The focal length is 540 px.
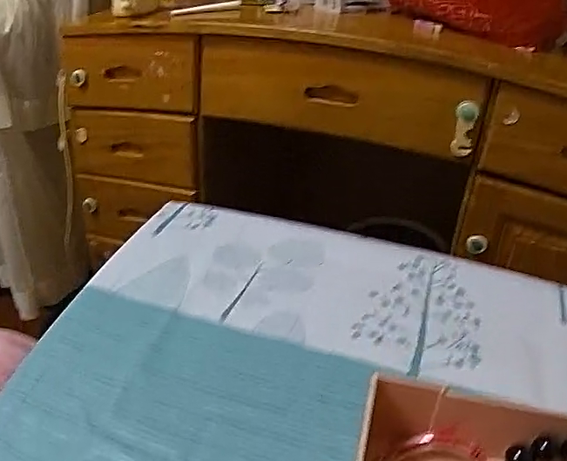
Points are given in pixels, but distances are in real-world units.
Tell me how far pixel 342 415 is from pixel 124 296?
0.182 metres

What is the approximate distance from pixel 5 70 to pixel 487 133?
973mm

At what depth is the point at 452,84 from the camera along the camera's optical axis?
2.551 ft

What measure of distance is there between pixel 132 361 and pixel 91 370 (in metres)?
0.027

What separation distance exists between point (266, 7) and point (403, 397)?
3.052 ft

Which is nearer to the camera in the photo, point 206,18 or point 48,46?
point 206,18

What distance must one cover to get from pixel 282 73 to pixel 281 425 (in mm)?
709

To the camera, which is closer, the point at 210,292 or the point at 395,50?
the point at 210,292

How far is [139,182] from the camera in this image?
1.105 m

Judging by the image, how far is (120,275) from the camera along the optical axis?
15.49 inches

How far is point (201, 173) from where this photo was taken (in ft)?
3.452

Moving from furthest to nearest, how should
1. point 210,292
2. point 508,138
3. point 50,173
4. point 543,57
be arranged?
point 50,173 → point 543,57 → point 508,138 → point 210,292

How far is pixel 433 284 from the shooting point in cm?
38.4

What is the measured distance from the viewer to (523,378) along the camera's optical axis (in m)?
0.301

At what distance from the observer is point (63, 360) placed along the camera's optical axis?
32.1cm

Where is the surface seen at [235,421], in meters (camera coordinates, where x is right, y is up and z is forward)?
(-0.029, -0.101, 0.279)

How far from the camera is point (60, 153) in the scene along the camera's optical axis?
120.0cm

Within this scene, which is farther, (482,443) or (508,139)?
(508,139)

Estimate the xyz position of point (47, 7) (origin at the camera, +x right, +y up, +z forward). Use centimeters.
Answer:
(-55.9, 52.8, 107.1)

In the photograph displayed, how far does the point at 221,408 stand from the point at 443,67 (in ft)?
2.149

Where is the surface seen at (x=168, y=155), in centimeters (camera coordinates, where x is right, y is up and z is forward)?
(-23.1, 15.4, 104.7)

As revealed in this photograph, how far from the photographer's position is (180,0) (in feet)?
3.706

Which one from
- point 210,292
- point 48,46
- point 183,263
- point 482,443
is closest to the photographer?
point 482,443
